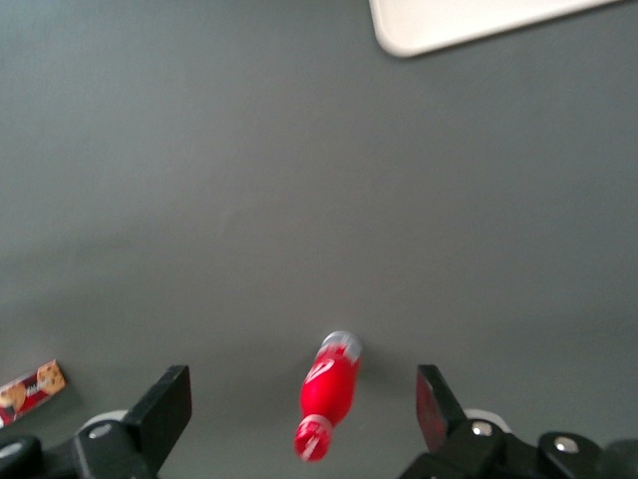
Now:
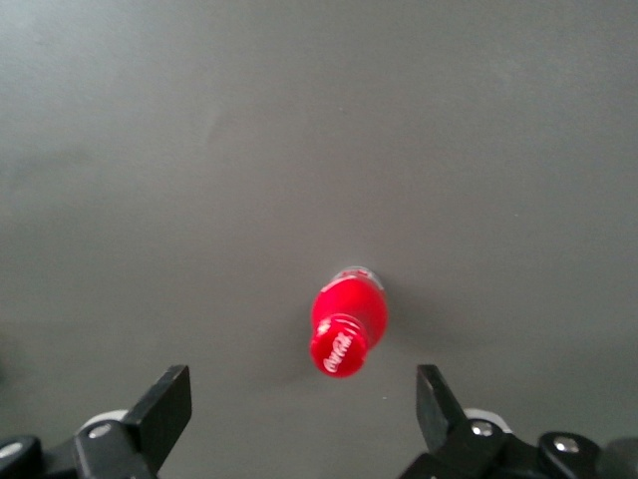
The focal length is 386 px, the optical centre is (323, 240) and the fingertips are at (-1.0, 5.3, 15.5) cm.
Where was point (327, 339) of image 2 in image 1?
[303, 440]
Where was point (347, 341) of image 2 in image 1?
[316, 441]
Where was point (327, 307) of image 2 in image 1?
[308, 402]
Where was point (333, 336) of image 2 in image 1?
[307, 439]
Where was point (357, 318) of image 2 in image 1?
[326, 417]
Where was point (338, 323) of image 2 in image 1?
[310, 431]
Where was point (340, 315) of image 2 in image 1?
[314, 418]
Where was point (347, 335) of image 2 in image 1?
[316, 437]
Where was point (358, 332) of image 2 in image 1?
[324, 433]
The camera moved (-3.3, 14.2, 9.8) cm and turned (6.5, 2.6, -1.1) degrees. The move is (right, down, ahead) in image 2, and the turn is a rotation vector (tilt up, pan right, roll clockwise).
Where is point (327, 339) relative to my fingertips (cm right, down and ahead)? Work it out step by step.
Same point in image 1: (303, 440)
Lens distortion: small
Without the rotation = (303, 440) rotated by (-6.5, -2.6, 1.1) degrees = (279, 500)
Shift in y = 500 - 339 = 161 px
Pixels from centre = 500 - 240 = 260 px
Depth = (focal length × move down - pixels from centre × move ahead) / shift = (386 × 14.2 - 260 × 9.8) / 161 = (5481.2 - 2548) / 161 = 2933.2 / 161 = 18.2 cm
Right of the camera = (x - centre x) × depth / focal length = (327 - 323) × 18.2 / 386 = 0.2 cm
Down from the camera = (y - centre y) × depth / focal length = (339 - 240) × 18.2 / 386 = 4.7 cm
Offset = (right, down, depth) - fingertips = (0.2, 4.7, 18.2) - (-1.0, 5.3, 15.5) = (1.2, -0.6, 2.7) cm
Between the fingers? no
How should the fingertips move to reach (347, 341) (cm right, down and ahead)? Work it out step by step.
Same point in image 1: (316, 441)
Lens distortion: small
Without the rotation = (316, 441) rotated by (-6.5, -2.6, 1.1) degrees = (293, 501)
Shift in y = 501 - 341 = 160 px
Pixels from centre = 501 - 240 = 261 px
Depth = (focal length × move down - pixels from centre × move ahead) / shift = (386 × 14.2 - 261 × 9.8) / 160 = (5481.2 - 2557.8) / 160 = 2923.4 / 160 = 18.3 cm
Right of the camera = (x - centre x) × depth / focal length = (347 - 323) × 18.3 / 386 = 1.1 cm
Down from the camera = (y - centre y) × depth / focal length = (341 - 240) × 18.3 / 386 = 4.8 cm
Offset = (right, down, depth) - fingertips = (1.1, 4.8, 18.3) - (-1.0, 5.3, 15.5) = (2.1, -0.5, 2.8) cm
Between the fingers? no
